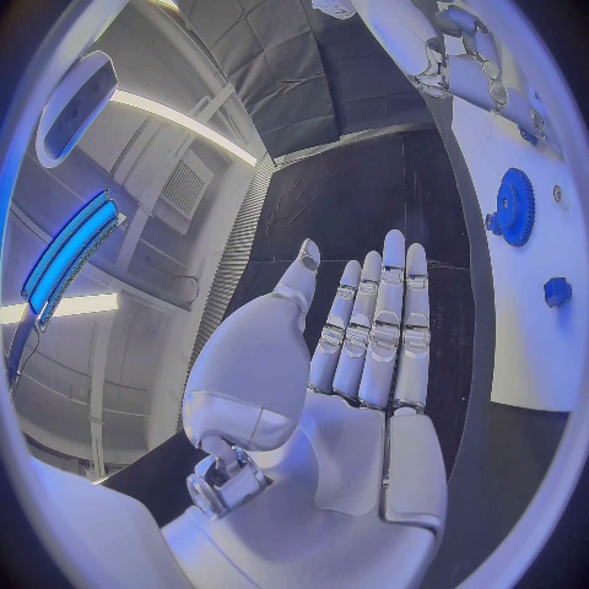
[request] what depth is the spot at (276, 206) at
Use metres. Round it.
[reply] The camera is 1.23 m from the spot at (276, 206).
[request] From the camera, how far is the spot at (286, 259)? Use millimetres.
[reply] 1010 mm from the camera.
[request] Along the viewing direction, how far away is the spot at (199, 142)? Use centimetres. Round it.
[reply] It's 149 cm away.
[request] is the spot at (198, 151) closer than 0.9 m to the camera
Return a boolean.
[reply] False
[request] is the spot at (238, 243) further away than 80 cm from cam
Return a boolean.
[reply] True
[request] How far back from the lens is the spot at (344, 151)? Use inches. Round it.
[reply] Maybe 39 in.
